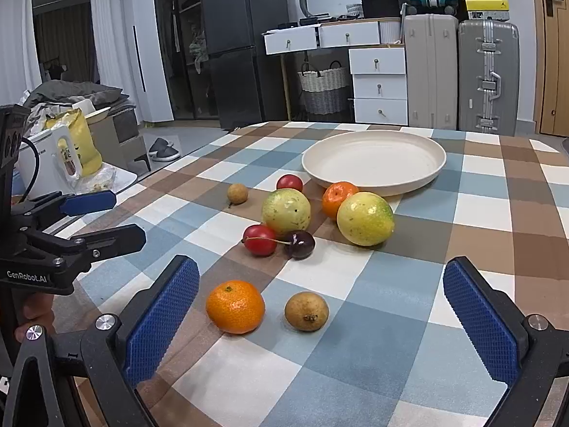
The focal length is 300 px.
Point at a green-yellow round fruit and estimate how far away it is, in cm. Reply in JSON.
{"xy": [365, 216], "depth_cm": 24.5}
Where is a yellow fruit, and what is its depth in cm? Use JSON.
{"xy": [305, 308], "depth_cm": 18.2}
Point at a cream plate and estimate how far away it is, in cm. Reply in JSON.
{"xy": [381, 161], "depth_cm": 42.7}
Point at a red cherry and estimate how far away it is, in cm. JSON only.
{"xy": [259, 240], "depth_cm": 25.7}
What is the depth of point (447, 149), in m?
0.454
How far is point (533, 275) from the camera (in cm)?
19.5
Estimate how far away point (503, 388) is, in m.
0.120
